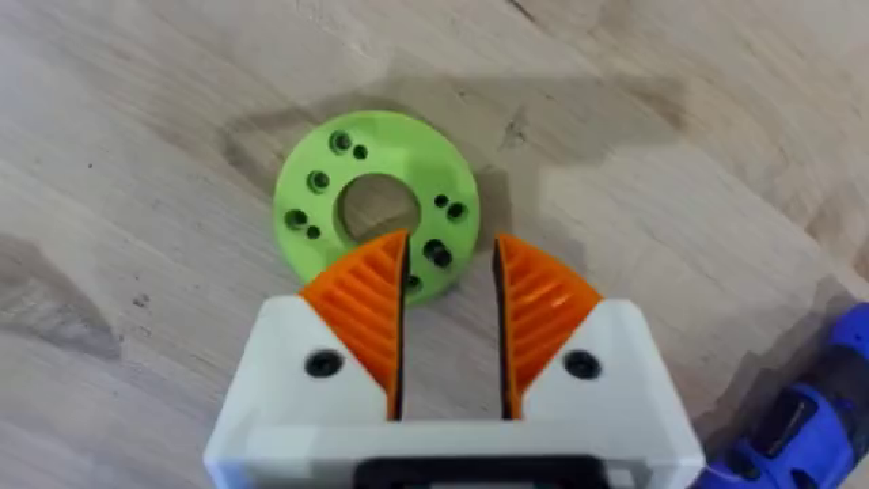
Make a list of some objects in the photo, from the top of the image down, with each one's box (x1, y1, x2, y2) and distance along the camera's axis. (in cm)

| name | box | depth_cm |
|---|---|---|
| green plastic ring | [273, 111, 479, 304] | 21.7 |
| blue power tool | [697, 303, 869, 489] | 23.6 |

